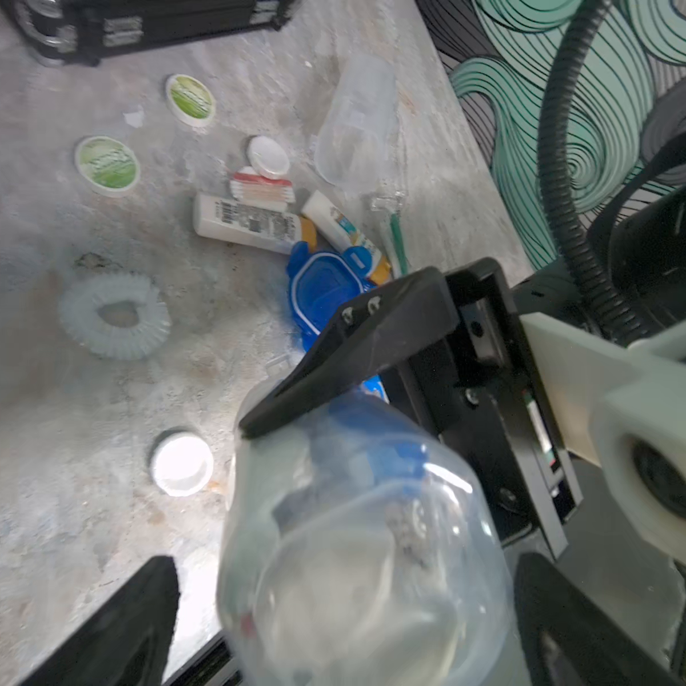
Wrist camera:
Input: Find the distance between the white cap at (270, 160) and the camera. Report lengths in m.
Output: roughly 0.406 meters
Input: Give the horizontal offset in the image from the fingertips to the white cap at (270, 160). Report lengths in m.
Output: 0.074 meters to the left
Input: From the camera's perspective on the wrist, up or down to point at the white cap at (270, 160)?
Output: up
